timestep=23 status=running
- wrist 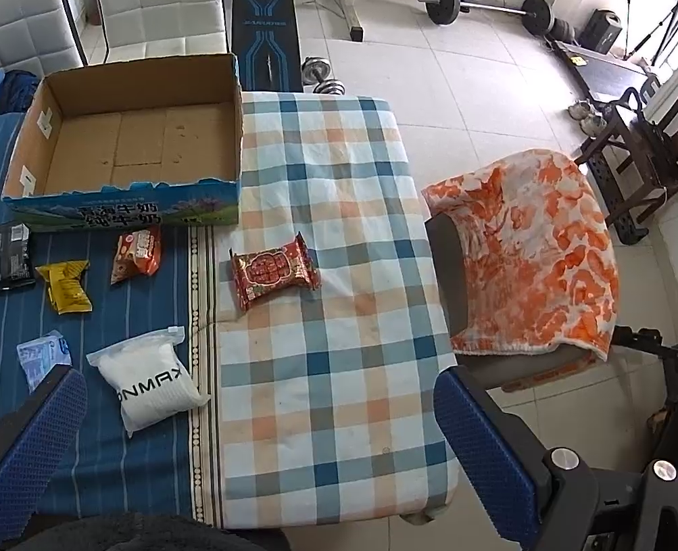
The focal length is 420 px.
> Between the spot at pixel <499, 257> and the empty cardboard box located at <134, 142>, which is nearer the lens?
the empty cardboard box located at <134, 142>
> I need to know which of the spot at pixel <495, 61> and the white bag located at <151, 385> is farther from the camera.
the spot at pixel <495, 61>
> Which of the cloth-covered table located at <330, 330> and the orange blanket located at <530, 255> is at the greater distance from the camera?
the orange blanket
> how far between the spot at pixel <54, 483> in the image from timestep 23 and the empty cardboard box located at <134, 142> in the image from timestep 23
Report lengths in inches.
20.7 in
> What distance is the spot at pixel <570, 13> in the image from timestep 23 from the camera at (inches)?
86.2 in
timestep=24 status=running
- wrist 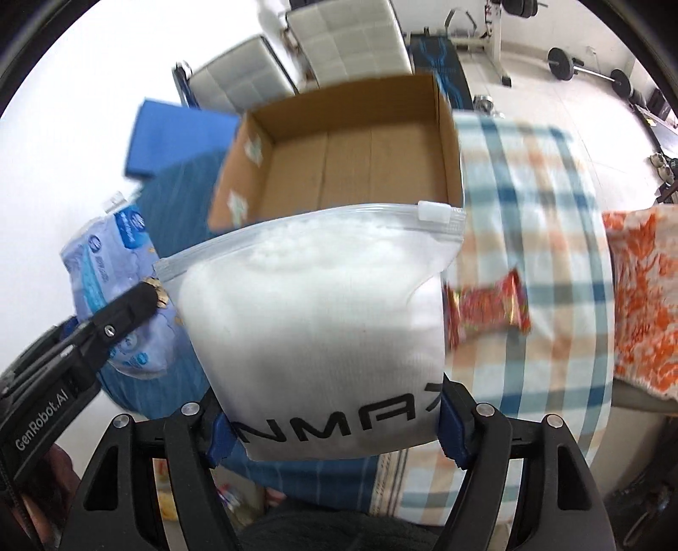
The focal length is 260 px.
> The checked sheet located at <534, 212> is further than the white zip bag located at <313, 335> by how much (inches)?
8.2 in
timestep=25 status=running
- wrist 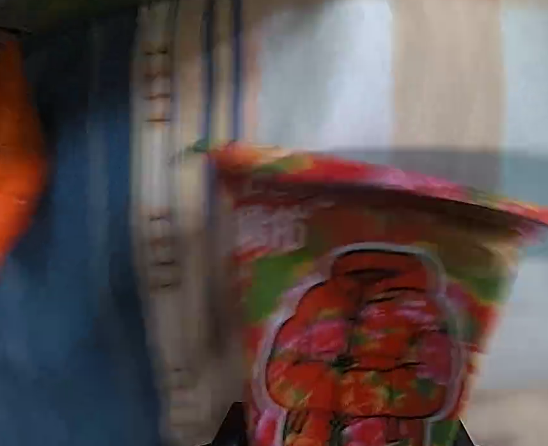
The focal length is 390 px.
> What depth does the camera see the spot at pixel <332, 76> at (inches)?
4.4 in
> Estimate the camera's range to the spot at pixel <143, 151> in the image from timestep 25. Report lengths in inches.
5.2 in
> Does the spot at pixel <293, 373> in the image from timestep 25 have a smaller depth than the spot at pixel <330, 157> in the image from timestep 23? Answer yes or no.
yes
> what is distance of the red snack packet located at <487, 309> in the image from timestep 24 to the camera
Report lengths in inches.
11.0 in
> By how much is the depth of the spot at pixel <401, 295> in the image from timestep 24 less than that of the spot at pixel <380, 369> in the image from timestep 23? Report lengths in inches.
18.1 in
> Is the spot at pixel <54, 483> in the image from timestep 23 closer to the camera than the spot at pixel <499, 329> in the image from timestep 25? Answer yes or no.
no
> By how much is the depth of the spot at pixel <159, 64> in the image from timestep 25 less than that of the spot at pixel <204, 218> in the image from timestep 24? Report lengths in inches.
14.6 in
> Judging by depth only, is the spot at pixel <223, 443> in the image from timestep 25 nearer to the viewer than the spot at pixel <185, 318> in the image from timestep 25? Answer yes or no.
yes
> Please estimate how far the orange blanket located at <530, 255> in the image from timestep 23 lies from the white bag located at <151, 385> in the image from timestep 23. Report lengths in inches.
23.9 in
